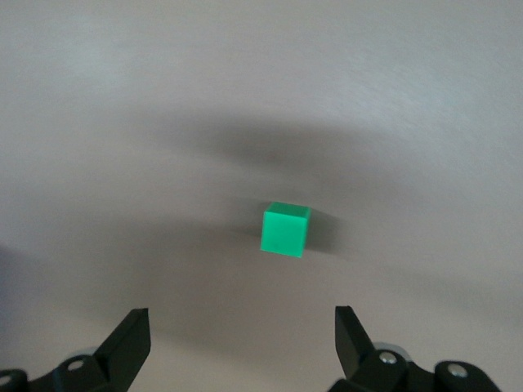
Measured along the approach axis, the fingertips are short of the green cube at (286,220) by 0.098 m.
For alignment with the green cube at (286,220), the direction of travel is right.
